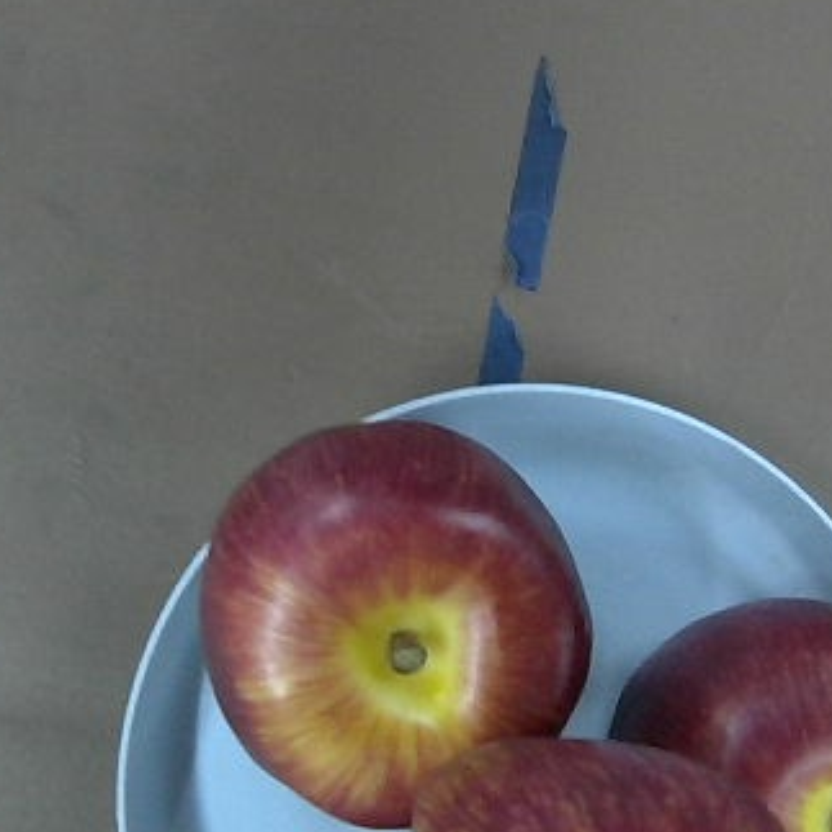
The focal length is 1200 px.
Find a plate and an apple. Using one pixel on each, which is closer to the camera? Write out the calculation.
Plate: at (683, 524), depth ≈ 27.6 cm
Apple: at (392, 591), depth ≈ 20.7 cm
Compare the depths: 20.7 < 27.6
Closer to the camera: apple
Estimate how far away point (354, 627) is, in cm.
20.7
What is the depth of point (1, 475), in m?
0.274
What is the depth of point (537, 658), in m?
0.211
